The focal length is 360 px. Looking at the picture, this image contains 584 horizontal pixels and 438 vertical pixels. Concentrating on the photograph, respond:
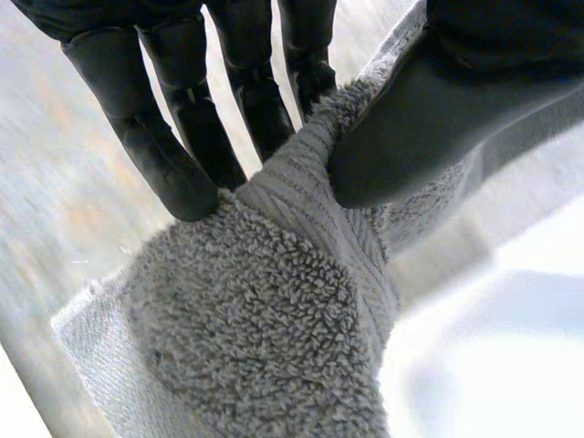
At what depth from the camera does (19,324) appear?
54.3cm

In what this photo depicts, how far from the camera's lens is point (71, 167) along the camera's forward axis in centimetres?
56.8

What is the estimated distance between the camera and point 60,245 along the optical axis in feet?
1.835

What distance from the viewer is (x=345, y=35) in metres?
0.671

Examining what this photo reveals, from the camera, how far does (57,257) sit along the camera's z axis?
0.558 meters

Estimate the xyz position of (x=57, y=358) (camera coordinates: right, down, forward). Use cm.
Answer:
(-36.4, 21.1, 55.0)

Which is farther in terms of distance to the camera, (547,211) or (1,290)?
(547,211)

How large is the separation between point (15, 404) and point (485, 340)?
27.01 inches

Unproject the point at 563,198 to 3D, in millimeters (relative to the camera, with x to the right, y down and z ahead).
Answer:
(569, -50, 746)

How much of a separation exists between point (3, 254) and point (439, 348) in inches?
26.58

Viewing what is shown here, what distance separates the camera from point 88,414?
1.813ft

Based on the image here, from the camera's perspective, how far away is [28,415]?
529 mm

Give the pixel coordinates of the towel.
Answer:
(265, 319)

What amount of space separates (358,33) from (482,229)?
1.479 ft

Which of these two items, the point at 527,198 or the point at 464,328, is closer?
the point at 464,328

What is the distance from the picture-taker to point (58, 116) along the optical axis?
567 mm

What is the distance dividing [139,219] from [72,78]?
25.1cm

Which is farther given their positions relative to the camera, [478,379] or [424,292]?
[424,292]
